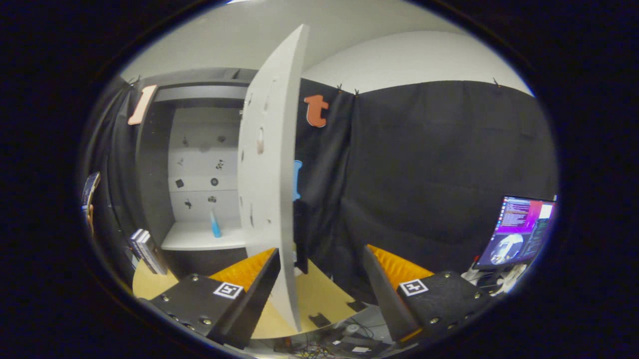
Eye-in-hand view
(1) distance camera the white shelf at pixel 199,239
Solution: Its depth is about 45.4 centimetres.
(2) i need the depth for the surface at 388,269
Solution: Its depth is about 10.0 centimetres.
(3) Depth comparison between the surface at 258,277 and the blue bottle at pixel 214,226: which is farther?
Solution: The blue bottle at pixel 214,226 sits farther back.
(4) Of the surface at 212,212 and the surface at 228,243, which sits deeper in the scene?
Solution: The surface at 212,212.
